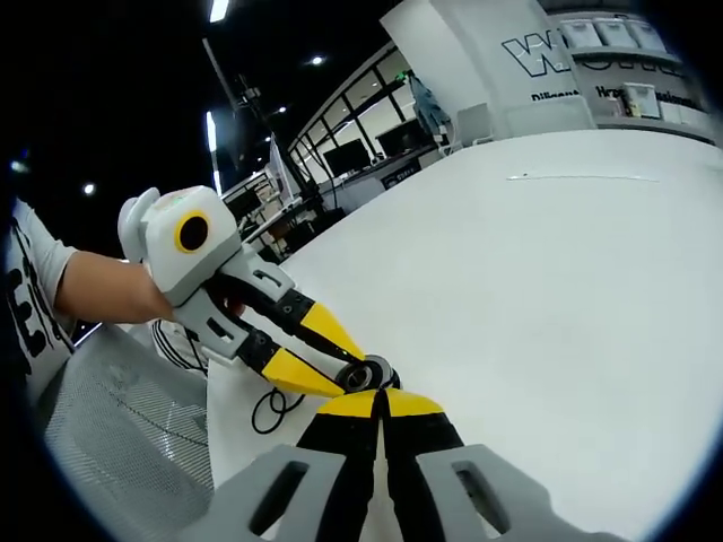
**Question:** distance the spot at x=206, y=123 and the spot at x=198, y=285
I need it in centimeters.
**Answer:** ~351.3 centimeters.

**Question:** distance the spot at x=227, y=237 and the spot at x=403, y=221
I need it in centimeters.
**Answer:** ~33.3 centimeters.

**Question:** distance the spot at x=557, y=309 and the spot at x=407, y=159
I need it in centimeters.
**Answer:** ~220.3 centimeters.

**Question:** camera to the spot at x=467, y=163 distance pls
I need it in centimeters.
**Answer:** ~61.8 centimeters.

**Question:** Camera-to-spot at x=403, y=221 range? I need it in centimeters.
**Answer:** ~41.0 centimeters.

